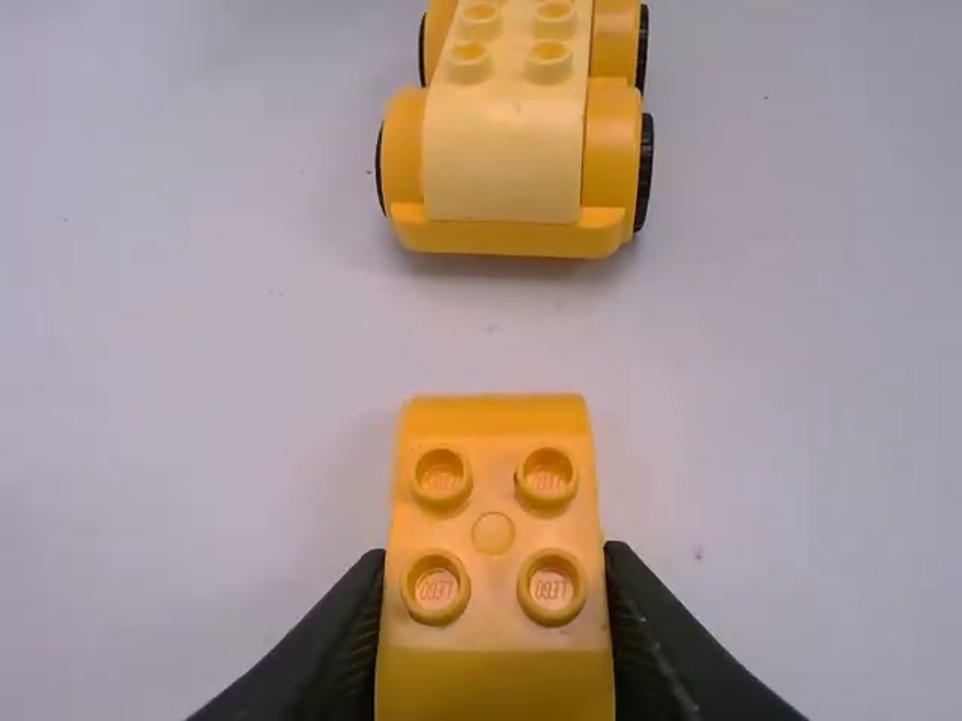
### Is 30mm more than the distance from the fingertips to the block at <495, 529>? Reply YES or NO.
YES

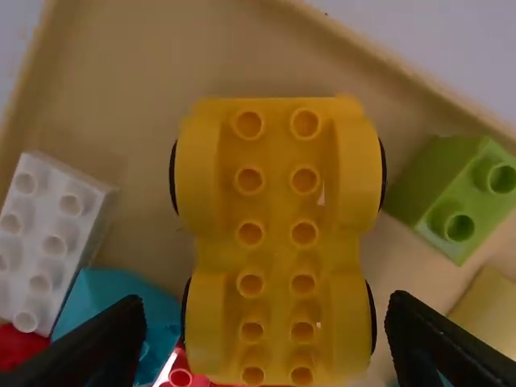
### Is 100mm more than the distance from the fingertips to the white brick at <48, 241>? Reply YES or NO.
YES

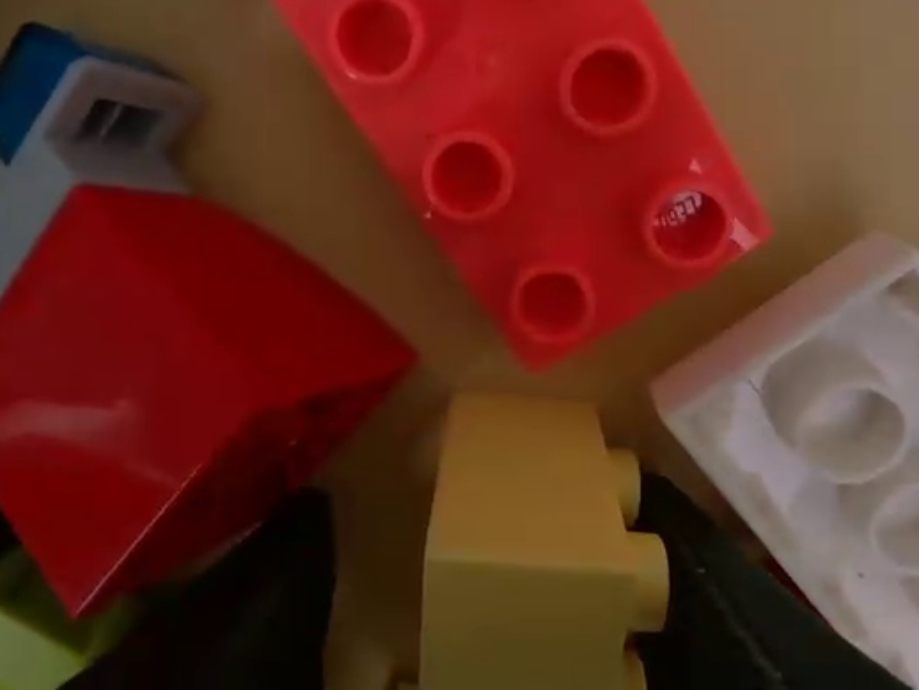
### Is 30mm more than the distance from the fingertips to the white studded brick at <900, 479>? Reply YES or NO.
NO

